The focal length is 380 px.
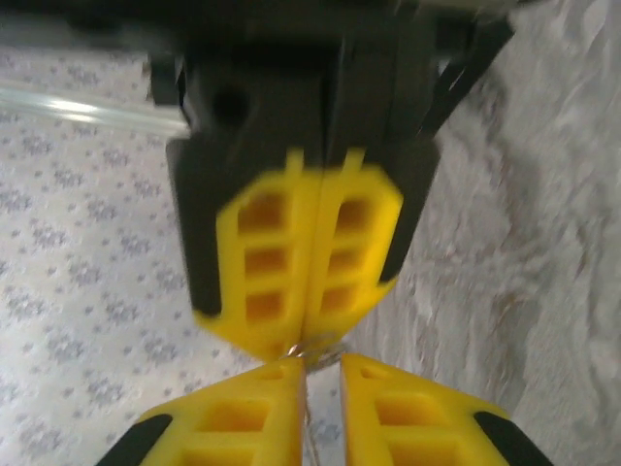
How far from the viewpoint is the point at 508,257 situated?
0.31 meters

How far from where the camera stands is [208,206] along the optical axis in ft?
0.21

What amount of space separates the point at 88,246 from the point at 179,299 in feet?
0.55

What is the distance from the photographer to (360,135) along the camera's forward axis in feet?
0.23

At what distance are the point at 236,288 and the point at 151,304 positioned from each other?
57.3 centimetres

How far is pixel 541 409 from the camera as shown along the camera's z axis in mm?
268

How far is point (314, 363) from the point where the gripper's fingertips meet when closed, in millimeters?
3

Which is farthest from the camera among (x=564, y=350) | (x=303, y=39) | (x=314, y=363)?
(x=564, y=350)

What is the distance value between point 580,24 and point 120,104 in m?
0.68

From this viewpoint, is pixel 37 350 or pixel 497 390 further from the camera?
pixel 37 350

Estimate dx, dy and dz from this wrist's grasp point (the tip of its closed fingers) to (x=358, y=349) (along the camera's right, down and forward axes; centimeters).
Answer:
(7.1, 13.4, 46.1)

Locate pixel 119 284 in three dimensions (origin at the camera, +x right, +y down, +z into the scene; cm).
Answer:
(-29.3, 8.0, 58.7)

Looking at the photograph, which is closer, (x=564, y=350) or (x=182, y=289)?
(x=564, y=350)

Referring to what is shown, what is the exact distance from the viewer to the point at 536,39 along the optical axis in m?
0.31

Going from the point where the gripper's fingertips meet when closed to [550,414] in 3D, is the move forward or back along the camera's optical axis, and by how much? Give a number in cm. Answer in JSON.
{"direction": "forward", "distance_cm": 16.8}

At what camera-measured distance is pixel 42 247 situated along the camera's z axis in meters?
0.58

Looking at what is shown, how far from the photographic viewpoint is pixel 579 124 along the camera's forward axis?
10.52 inches

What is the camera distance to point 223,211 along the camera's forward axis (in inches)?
2.57

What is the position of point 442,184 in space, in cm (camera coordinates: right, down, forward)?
(14.5, -5.2, 41.0)

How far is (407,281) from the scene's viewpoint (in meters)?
0.45

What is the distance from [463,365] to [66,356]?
20.28 inches

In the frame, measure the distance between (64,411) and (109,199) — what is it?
326 mm

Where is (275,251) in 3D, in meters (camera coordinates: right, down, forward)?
(-0.007, 0.004, 0.076)

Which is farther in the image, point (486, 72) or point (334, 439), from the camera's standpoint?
point (334, 439)

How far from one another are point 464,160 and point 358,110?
1.143 feet

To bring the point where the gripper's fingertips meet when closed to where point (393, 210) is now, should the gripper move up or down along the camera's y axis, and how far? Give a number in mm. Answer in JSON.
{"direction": "up", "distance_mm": 39}

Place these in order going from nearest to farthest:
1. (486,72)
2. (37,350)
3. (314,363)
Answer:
(314,363), (486,72), (37,350)
